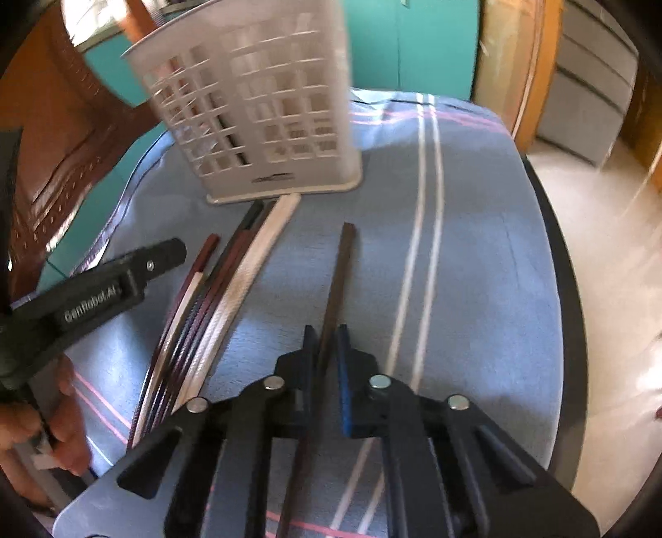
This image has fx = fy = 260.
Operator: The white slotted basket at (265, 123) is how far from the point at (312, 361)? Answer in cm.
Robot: ~14.0 centimeters
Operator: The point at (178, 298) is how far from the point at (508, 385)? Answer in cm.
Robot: ~20.4 centimeters
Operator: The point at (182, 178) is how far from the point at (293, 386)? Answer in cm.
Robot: ~24.0 centimeters
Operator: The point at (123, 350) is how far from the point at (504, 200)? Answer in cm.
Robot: ~30.2 centimeters
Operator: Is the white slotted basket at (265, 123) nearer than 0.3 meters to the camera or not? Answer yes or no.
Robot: Yes
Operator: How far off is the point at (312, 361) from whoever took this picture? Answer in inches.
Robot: ~3.7 inches
